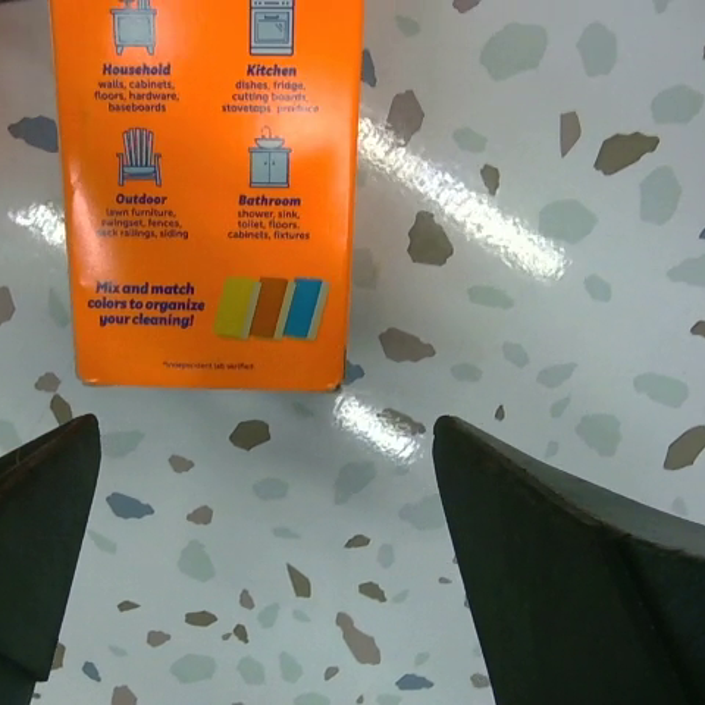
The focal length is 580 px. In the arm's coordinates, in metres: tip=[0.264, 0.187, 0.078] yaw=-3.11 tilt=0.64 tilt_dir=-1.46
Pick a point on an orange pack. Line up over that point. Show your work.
Orange pack: pixel (207, 193)
Where the gripper would land: (277, 365)
Gap right in the picture ≈ -0.014 m
Gap up in the picture ≈ 0.059 m
Picture right, in the arm's axes = (cos(yaw), sin(yaw)) = (cos(-3.11), sin(-3.11)) = (-1.000, -0.032)
Picture up, in the arm's axes = (-sin(yaw), cos(yaw)) = (0.032, -1.000)
Move = gap right * picture right + gap up * picture up = -0.014 * (-1.000, -0.032) + 0.059 * (0.032, -1.000) = (0.016, -0.059) m
Target = tip + move = (0.264, 0.187) + (0.016, -0.059) = (0.280, 0.128) m
Length of the move = sqrt(0.016^2 + (-0.059)^2) = 0.061 m
Lined up to begin with (within 0.02 m)? 0.061 >= 0.02, so no
